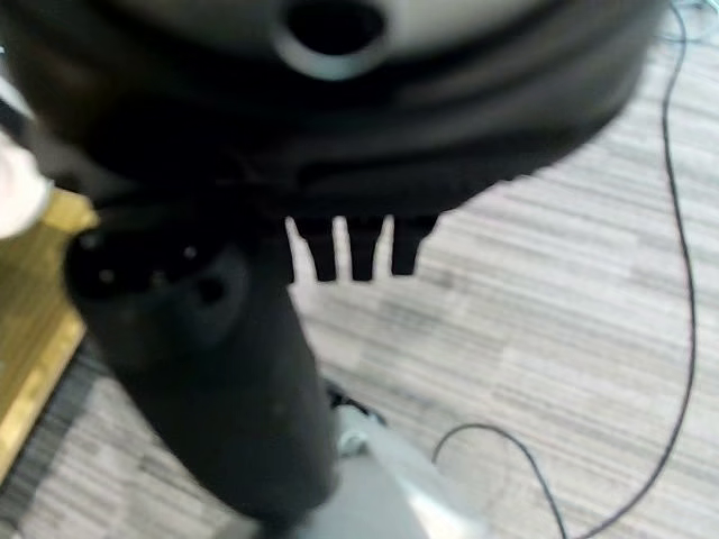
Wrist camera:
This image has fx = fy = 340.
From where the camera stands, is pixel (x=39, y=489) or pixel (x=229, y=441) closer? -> pixel (x=229, y=441)
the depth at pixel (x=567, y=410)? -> 49.4 centimetres
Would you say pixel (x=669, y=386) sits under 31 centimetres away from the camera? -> no
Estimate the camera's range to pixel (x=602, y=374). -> 50.6 centimetres
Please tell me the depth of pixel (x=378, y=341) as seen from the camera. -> 54.7 centimetres
